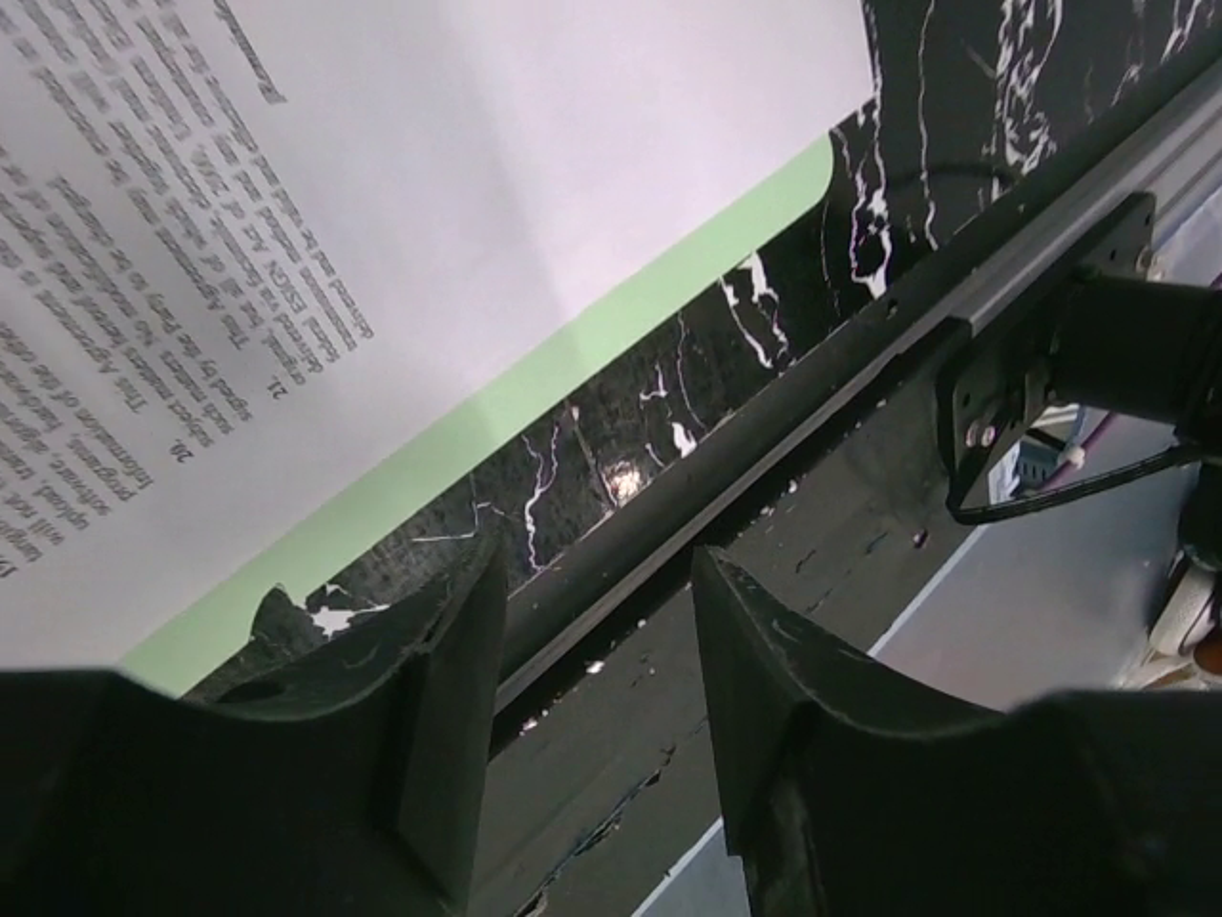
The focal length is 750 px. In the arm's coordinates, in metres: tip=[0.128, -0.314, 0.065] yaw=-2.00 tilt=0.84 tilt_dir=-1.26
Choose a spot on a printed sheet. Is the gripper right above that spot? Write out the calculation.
Printed sheet: at (287, 287)
Where the gripper would land: (468, 482)
Error right in the picture: about -0.039 m
Error up in the picture: about 0.051 m
Picture right, in the arm's axes = (cos(yaw), sin(yaw)) = (cos(-2.00), sin(-2.00)) = (-0.416, -0.909)
Picture up, in the arm's axes = (-sin(yaw), cos(yaw)) = (0.909, -0.416)
Move = error right * picture right + error up * picture up = -0.039 * (-0.416, -0.909) + 0.051 * (0.909, -0.416) = (0.063, 0.014) m
Target = tip + move = (0.128, -0.314) + (0.063, 0.014) = (0.191, -0.300) m
Distance to move = sqrt(0.063^2 + 0.014^2) = 0.065 m
Lined up (within 0.02 m)? 0.065 >= 0.02, so no
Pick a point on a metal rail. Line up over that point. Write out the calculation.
Metal rail: at (802, 411)
Where the gripper would land: (468, 482)
Error right in the picture: about 0.137 m
Error up in the picture: about -0.004 m
Picture right, in the arm's axes = (cos(yaw), sin(yaw)) = (cos(-2.00), sin(-2.00)) = (-0.416, -0.909)
Picture up, in the arm's axes = (-sin(yaw), cos(yaw)) = (0.909, -0.416)
Move = error right * picture right + error up * picture up = 0.137 * (-0.416, -0.909) + (-0.004) * (0.909, -0.416) = (-0.061, -0.123) m
Target = tip + move = (0.128, -0.314) + (-0.061, -0.123) = (0.067, -0.437) m
Distance to move = sqrt((-0.061)^2 + (-0.123)^2) = 0.137 m
Lined up before moving (within 0.02 m)? 0.137 >= 0.02, so no
